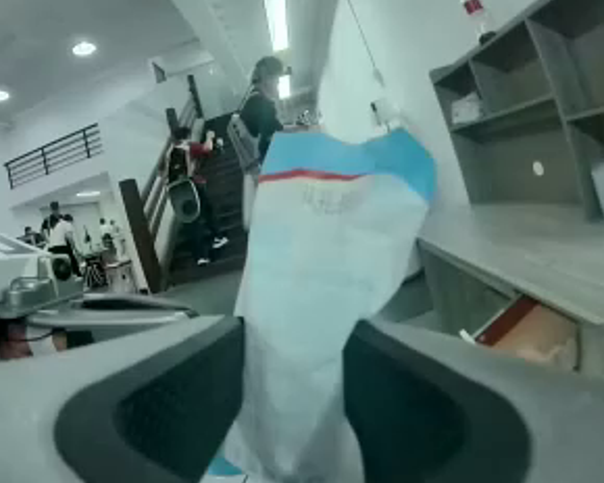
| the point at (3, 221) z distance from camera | 3.95 m |
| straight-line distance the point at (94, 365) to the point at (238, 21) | 3.71 m |
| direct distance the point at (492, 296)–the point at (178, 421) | 1.52 m |
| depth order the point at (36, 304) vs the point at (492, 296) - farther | the point at (492, 296) |
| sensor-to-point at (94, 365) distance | 0.07 m |
